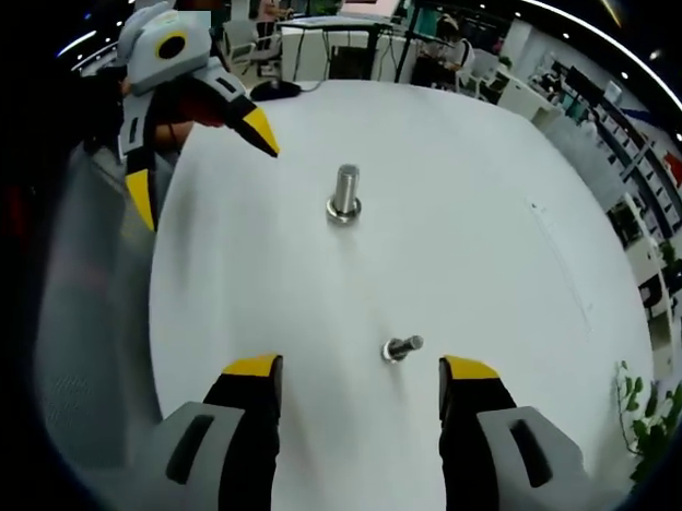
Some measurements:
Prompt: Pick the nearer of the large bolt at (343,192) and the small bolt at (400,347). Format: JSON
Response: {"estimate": "small bolt"}

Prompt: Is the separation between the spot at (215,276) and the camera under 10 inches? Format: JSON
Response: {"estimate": true}

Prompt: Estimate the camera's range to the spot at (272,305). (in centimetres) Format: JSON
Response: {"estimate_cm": 19.7}

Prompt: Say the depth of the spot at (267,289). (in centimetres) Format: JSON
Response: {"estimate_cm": 20.3}

